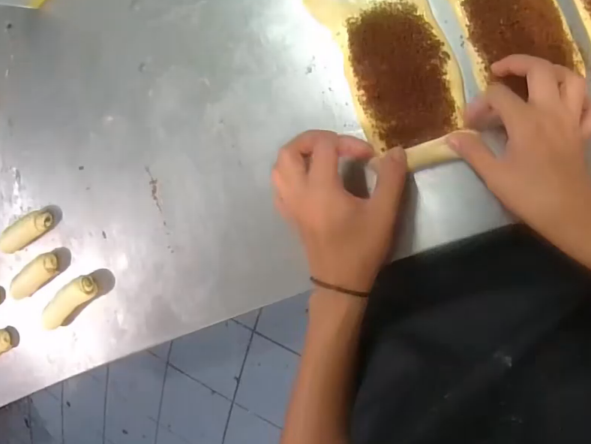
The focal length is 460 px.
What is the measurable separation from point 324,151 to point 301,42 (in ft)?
0.41

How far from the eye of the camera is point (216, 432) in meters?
1.60

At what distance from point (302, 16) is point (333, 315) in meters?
0.27

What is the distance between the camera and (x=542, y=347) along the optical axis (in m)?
0.26

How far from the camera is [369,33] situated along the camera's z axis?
37.5 centimetres

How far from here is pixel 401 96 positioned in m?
0.37

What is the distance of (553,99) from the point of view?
10.85 inches

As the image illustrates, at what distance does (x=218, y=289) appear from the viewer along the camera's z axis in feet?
1.48

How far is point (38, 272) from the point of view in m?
0.54

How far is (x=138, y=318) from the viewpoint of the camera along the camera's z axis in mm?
497

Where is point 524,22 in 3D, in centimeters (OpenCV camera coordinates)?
(17.1, -17.2, 32.0)

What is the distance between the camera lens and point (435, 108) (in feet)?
1.16

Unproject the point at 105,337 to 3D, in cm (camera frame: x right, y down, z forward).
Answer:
(-24.1, 12.6, 52.3)

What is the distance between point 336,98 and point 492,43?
13.9 centimetres

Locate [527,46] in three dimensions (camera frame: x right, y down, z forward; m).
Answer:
(0.173, -0.149, 0.319)
